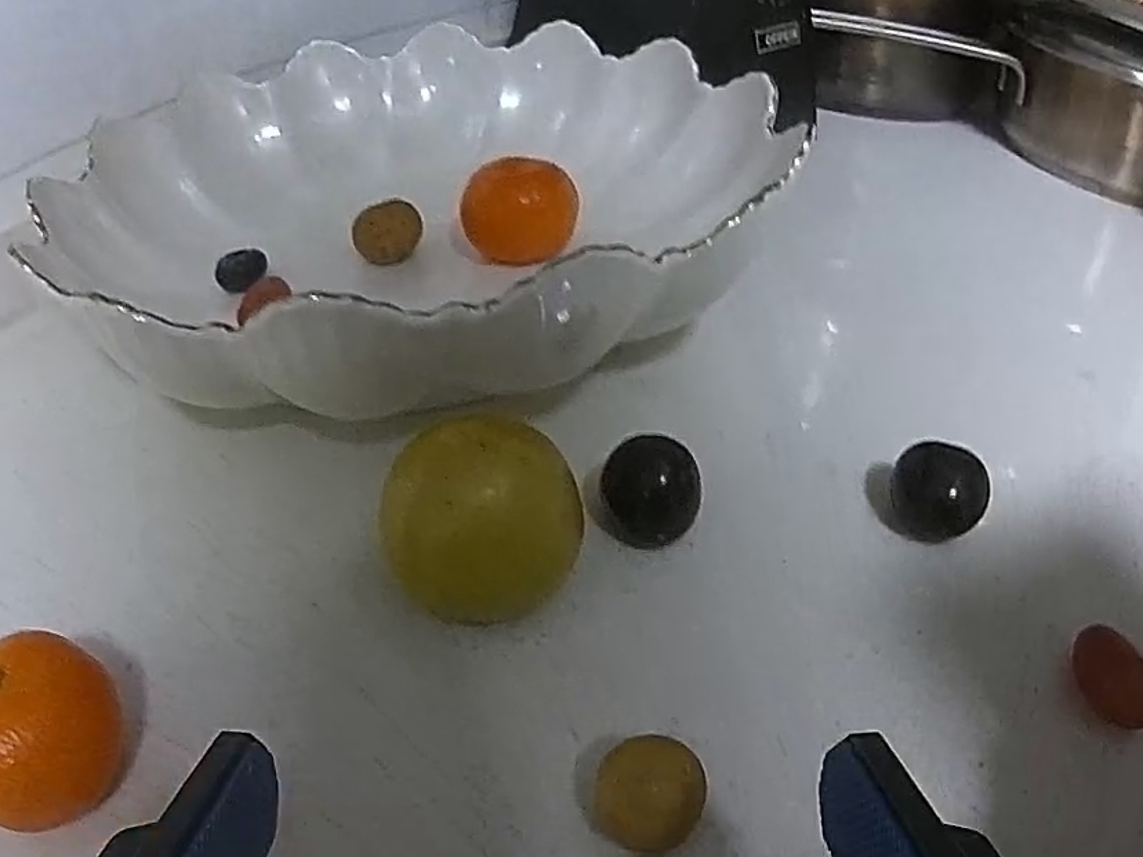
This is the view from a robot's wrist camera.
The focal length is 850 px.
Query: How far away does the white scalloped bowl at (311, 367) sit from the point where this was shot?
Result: It's about 7.8in away.
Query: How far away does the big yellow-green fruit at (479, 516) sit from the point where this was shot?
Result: It's about 7.2in away.
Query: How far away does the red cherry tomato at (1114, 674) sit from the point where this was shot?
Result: It's about 6.7in away.
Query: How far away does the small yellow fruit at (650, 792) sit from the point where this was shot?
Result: It's about 6.1in away.
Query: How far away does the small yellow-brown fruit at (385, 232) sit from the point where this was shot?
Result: It's about 12.0in away.
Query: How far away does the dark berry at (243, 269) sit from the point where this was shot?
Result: It's about 11.9in away.
